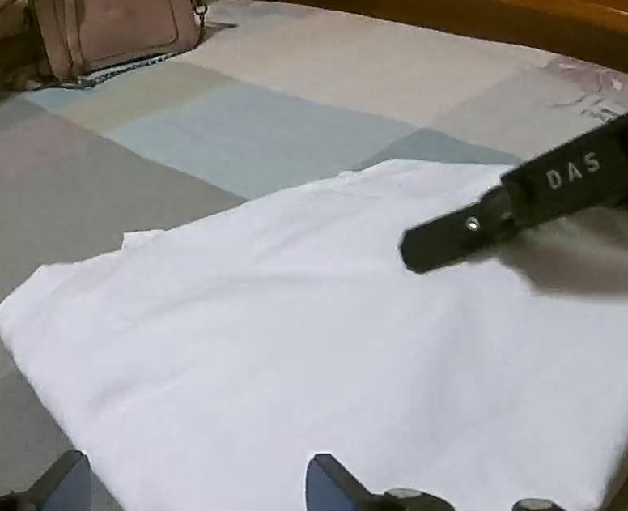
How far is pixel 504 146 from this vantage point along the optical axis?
0.473 metres

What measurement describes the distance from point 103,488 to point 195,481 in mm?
50

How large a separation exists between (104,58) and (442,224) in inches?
25.23

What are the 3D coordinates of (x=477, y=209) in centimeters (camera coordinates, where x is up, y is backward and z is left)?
(1.6, -20.2, -5.6)

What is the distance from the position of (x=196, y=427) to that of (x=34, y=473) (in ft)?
0.281

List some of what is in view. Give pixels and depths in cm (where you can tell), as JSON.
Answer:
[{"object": "pinkish handbag", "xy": [114, 11], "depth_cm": 70.5}, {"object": "white garment", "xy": [324, 343]}, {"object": "patchwork bedspread", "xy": [57, 181], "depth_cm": 46.8}]

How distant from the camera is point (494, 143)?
1.569 feet

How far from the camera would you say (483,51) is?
698 mm

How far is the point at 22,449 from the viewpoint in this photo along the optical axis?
0.247 metres

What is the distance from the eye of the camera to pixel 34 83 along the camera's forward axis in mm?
699

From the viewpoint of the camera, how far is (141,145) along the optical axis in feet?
1.690

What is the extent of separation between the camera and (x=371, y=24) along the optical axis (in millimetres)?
807

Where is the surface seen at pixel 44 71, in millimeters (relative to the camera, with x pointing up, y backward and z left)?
(249, -707, 339)

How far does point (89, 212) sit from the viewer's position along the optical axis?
422 mm

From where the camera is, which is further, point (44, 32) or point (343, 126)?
point (44, 32)

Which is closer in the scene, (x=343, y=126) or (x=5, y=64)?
(x=343, y=126)

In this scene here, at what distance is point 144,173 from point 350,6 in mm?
563

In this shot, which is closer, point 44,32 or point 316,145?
point 316,145
